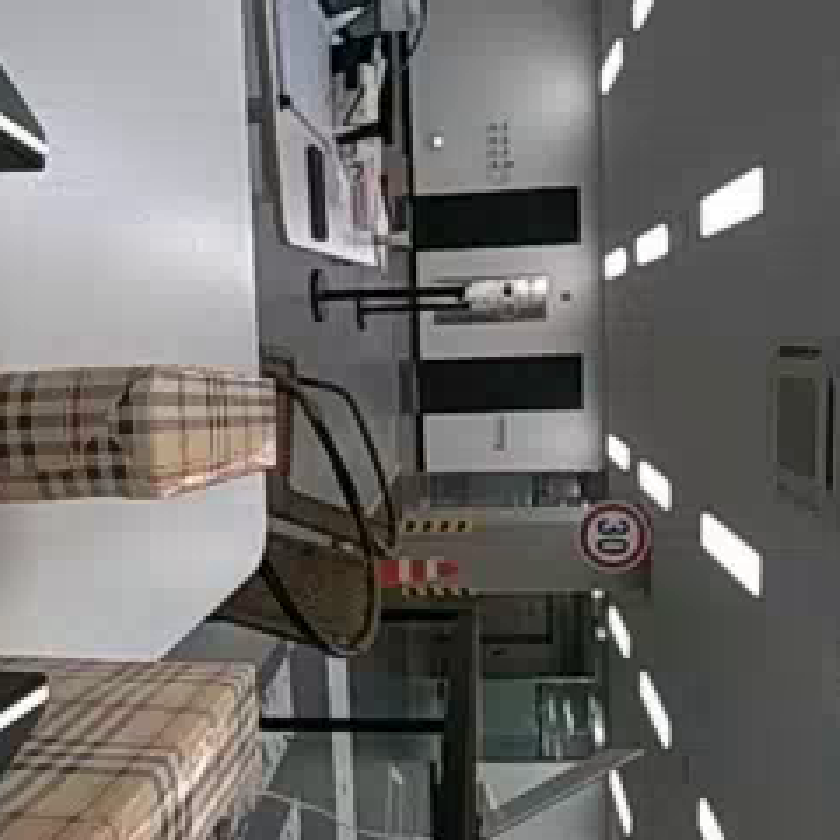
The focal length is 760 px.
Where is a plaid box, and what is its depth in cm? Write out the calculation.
Pixel: (106, 432)
Opposite edges: (19, 374), (22, 500)
Size in the image = √((22 - 19)² + (500 - 374)²) = 126 px
Real size ≈ 2.9 cm
Depth = focal length × real size / size in the image = 760 × 2.9 / 126 = 17.5 cm
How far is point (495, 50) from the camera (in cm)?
928.4
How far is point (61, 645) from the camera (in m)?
0.333
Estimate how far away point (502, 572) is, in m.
7.934
